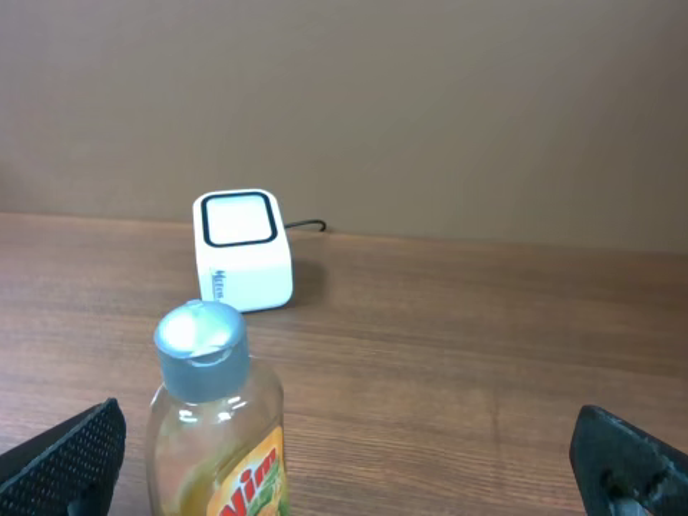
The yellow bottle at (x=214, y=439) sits 9 cm from the gripper's fingertips.
